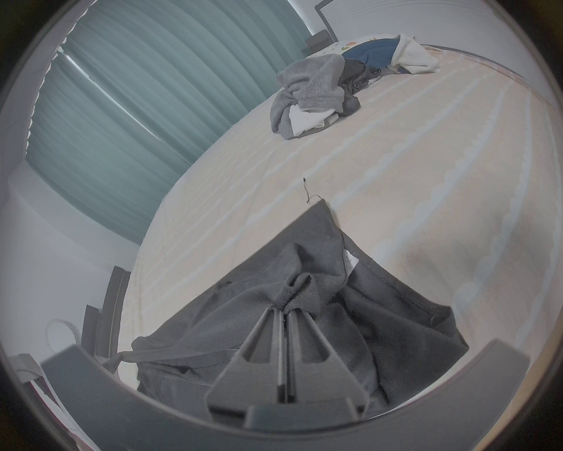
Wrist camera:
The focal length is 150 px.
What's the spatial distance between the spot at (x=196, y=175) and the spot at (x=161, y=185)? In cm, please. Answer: About 111.2 cm
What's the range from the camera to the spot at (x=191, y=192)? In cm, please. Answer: About 58.1 cm
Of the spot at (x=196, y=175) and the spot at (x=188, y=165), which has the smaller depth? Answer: The spot at (x=196, y=175)
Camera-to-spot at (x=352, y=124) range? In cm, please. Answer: About 23.0 cm
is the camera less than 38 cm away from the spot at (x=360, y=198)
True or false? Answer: True
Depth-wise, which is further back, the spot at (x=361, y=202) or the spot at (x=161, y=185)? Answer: The spot at (x=161, y=185)
